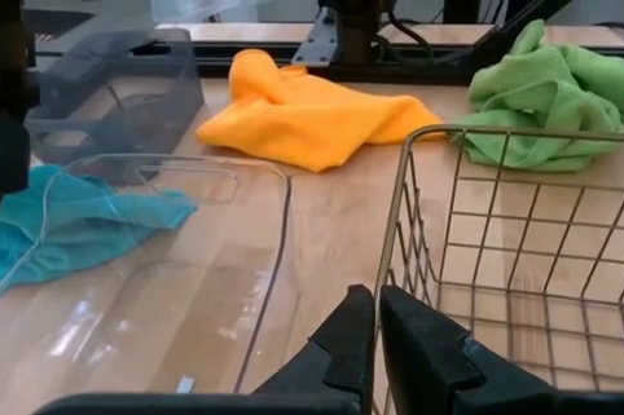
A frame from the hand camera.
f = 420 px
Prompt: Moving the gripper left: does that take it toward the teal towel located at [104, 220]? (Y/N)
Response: Y

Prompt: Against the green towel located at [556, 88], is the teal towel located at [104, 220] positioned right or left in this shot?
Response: Left

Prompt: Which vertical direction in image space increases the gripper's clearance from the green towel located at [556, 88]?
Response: Down

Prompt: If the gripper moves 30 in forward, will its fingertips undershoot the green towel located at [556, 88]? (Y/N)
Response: N

